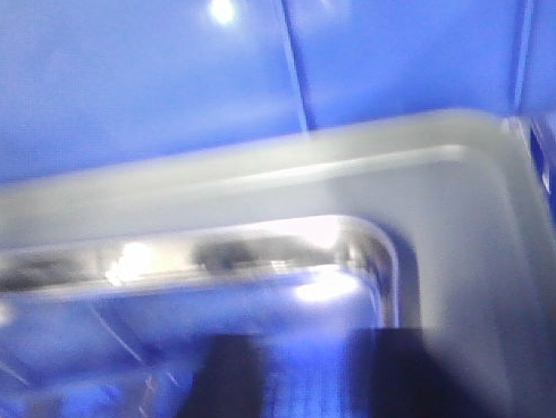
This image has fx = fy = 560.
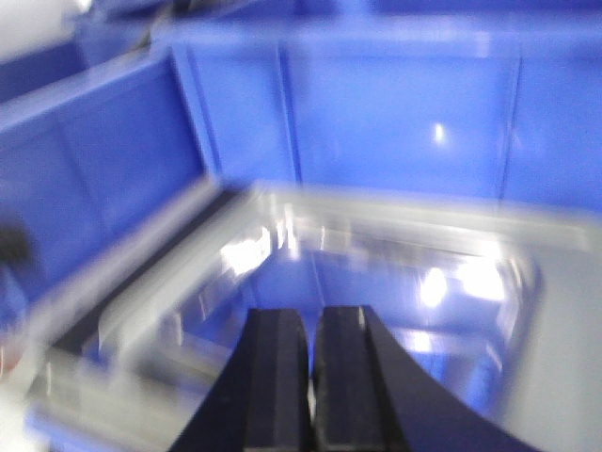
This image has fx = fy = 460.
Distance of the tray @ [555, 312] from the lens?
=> The depth is 32.2 centimeters.
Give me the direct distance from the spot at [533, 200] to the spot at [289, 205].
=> About 22.2 centimeters, straight-line.
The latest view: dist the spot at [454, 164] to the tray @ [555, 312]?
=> Approximately 14.9 centimeters.
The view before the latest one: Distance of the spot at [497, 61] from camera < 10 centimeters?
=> no
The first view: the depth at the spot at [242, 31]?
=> About 25.0 centimeters from the camera.
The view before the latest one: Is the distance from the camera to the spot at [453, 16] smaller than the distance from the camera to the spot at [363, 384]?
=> no
